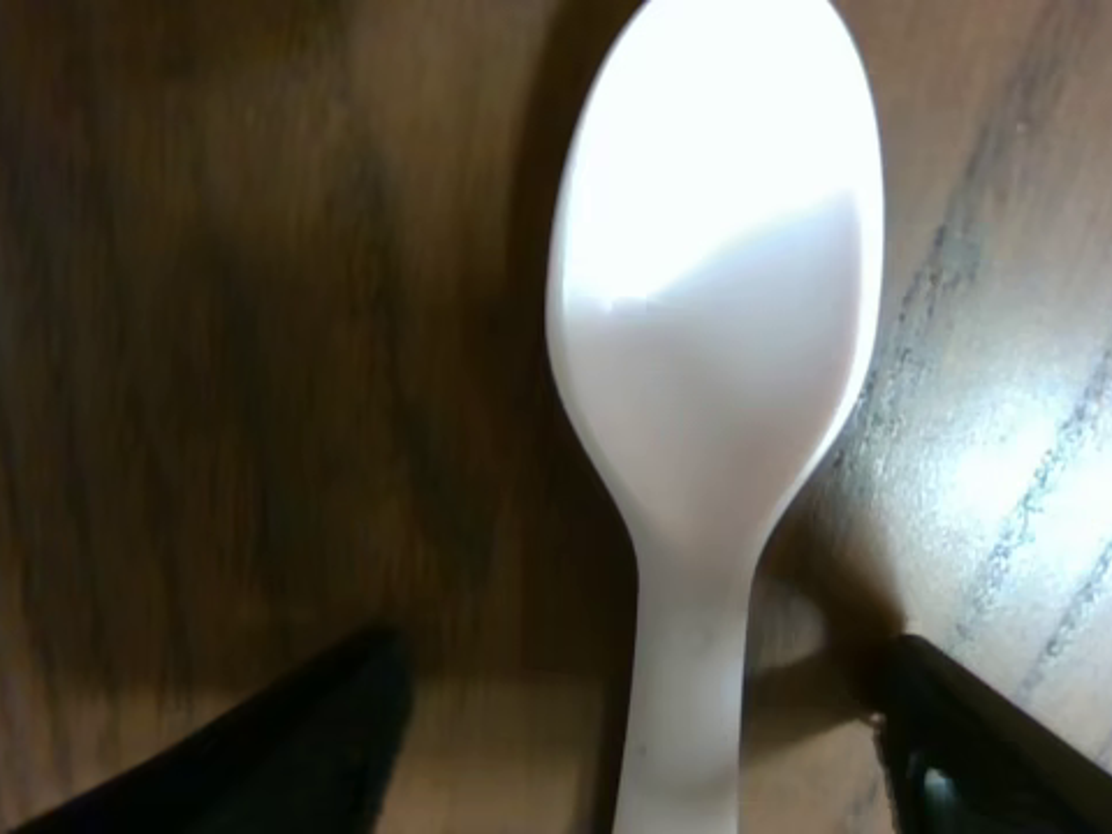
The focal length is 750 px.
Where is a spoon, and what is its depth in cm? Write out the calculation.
Position in the image: (717, 258)
Edges: (571, 417), (844, 417)
Size in the image = 844 − 571 = 273 px
Actual size ≈ 2.9 cm
Distance from the camera = focal length × actual size / size in the image = 750 × 2.9 / 273 = 8.0 cm
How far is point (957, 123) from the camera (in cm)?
7.7
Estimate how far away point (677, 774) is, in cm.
9.4
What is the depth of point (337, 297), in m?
0.08
